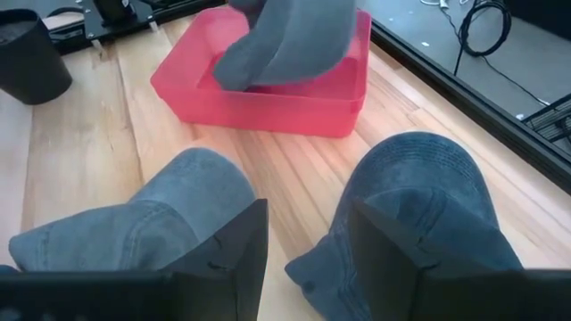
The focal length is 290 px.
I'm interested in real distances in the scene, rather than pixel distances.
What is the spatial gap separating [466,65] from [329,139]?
69.60 inches

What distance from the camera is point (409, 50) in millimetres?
423

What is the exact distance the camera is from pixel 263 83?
33.7 centimetres

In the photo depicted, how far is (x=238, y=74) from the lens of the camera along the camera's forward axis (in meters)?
0.322

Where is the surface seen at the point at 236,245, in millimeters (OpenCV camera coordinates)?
(-11, 20, 68)

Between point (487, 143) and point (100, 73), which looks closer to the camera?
point (487, 143)

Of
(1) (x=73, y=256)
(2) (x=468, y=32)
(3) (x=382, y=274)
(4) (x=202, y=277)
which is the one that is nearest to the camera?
(4) (x=202, y=277)

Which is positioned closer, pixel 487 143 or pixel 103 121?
pixel 487 143

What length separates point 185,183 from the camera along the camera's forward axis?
27.8 centimetres

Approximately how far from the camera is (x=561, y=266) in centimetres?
24.5

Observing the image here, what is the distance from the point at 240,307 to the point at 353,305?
0.595 ft

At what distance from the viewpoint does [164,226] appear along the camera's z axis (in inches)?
9.28

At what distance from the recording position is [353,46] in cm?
41.0

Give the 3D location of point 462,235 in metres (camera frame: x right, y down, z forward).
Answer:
(0.133, 0.055, 0.214)

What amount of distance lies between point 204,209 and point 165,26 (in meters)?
0.460

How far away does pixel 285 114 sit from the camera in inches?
13.23

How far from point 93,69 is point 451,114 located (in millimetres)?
568

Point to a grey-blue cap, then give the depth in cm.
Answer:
(135,224), 23.6 cm
